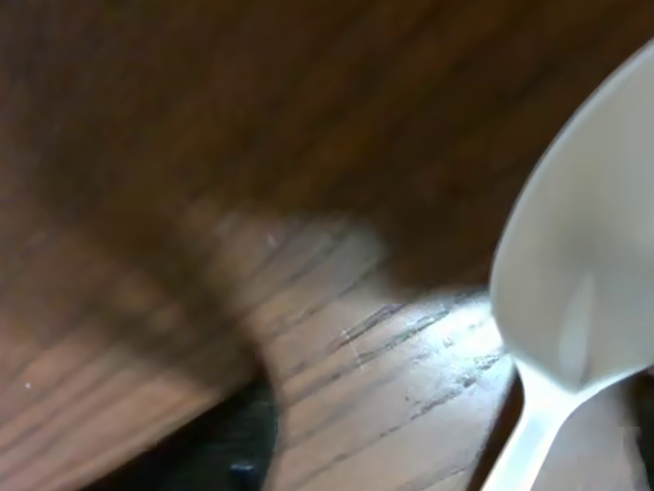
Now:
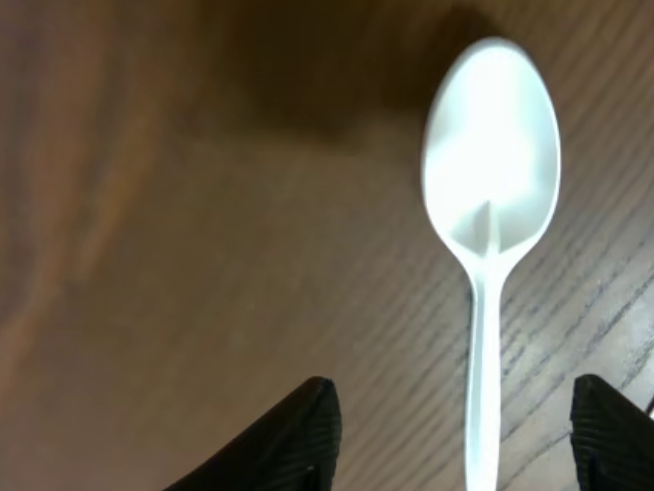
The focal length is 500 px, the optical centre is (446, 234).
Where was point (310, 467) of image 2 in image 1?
on the gripper
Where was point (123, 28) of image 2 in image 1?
out of view
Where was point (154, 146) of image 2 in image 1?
out of view
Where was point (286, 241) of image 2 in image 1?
out of view
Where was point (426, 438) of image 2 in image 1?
out of view
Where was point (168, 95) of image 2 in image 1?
out of view
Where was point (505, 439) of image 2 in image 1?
out of view
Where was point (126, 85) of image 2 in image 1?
out of view
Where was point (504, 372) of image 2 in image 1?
out of view
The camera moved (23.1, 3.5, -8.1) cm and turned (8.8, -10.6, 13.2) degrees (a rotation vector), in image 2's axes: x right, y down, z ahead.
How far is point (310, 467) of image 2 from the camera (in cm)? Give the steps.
Match in image 1: it moves with the camera, so can't triangulate
Depth by eye ≈ 8.1 cm
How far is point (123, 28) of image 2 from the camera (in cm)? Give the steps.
Match in image 1: out of view, so can't triangulate
Depth by eye ≈ 13.8 cm
